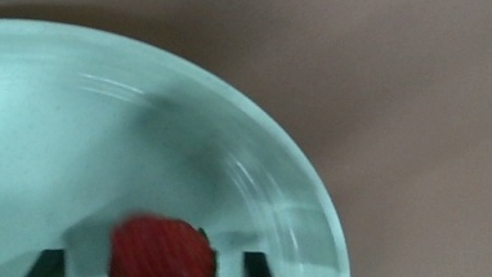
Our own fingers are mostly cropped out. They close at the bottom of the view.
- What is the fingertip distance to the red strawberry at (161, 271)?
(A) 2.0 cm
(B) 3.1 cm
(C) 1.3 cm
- (B)
